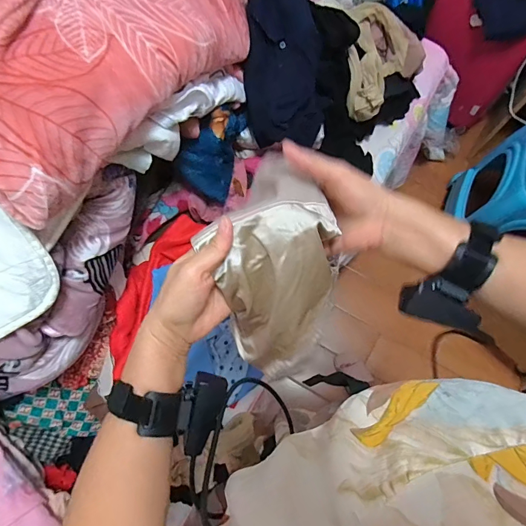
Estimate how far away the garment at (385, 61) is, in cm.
92.9
